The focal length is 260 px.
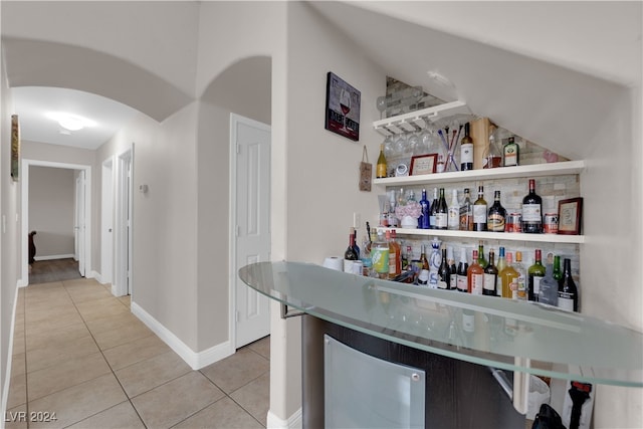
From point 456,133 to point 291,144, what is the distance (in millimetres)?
1115

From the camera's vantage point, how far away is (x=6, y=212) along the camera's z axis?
76.1 inches

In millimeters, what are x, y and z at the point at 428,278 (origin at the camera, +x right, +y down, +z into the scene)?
(728, 438, 1801)

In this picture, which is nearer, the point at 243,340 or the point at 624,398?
the point at 624,398

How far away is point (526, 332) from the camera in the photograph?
0.58 meters

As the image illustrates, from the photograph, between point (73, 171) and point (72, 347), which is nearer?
point (72, 347)

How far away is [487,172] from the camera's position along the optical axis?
1.51 metres

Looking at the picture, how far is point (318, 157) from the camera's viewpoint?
160 cm

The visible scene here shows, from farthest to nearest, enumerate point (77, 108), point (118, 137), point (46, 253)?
point (46, 253) → point (118, 137) → point (77, 108)

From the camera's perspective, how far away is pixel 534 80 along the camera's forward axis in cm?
89

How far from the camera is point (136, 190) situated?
3.14 m

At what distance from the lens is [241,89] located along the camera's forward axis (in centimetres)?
209

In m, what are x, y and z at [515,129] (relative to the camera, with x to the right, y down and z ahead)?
(1.06, -0.47, 1.45)

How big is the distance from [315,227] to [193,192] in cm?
121

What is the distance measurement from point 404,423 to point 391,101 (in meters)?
2.09

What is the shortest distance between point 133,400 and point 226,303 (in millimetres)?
856

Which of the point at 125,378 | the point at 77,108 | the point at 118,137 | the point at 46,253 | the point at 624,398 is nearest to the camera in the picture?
the point at 624,398

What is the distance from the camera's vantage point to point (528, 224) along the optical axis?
1.46 metres

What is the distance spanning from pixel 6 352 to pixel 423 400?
284 cm

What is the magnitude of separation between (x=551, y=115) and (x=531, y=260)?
889mm

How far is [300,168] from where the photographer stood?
1497mm

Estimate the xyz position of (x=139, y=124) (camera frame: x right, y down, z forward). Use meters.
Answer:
(-2.20, -1.09, 3.20)

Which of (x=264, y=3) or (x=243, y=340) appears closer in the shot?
(x=264, y=3)
